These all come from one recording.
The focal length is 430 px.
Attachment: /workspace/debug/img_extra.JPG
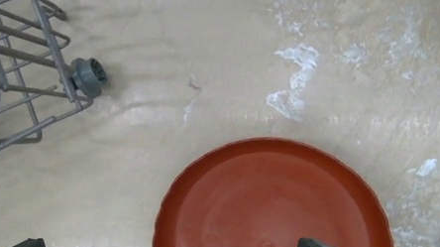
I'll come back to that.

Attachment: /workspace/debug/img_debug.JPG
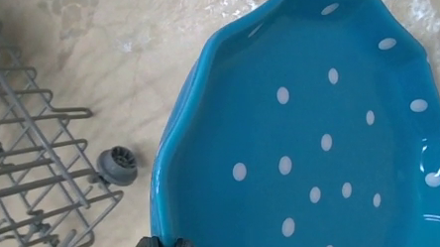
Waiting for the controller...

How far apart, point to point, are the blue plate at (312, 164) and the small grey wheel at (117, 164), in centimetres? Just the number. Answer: 19.2
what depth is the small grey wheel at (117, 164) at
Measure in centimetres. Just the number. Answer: 34.9
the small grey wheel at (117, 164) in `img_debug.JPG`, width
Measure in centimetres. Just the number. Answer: 3.4
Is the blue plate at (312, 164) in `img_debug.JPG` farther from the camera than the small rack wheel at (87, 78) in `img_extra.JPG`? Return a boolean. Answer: False
